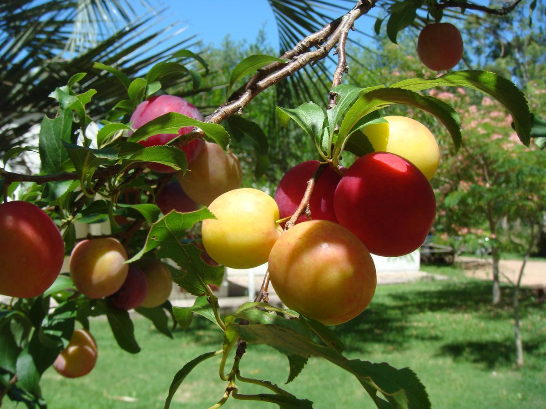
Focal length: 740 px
depth of pixel x=292, y=291
Tell me briefly. The depth is 29.0 cm.
Quick one: depth of the green leaf at x=487, y=88? Tell me briefly. Maybe 30.8 cm.
I need to know which of pixel x=347, y=309 and pixel x=17, y=217 is farther from the camera. Tell me briefly. Pixel x=17, y=217 is more distant.
Between pixel x=347, y=309 and the cluster of plums at x=336, y=224, how far is it? Tell me briefly. It comes to 3.5 cm.
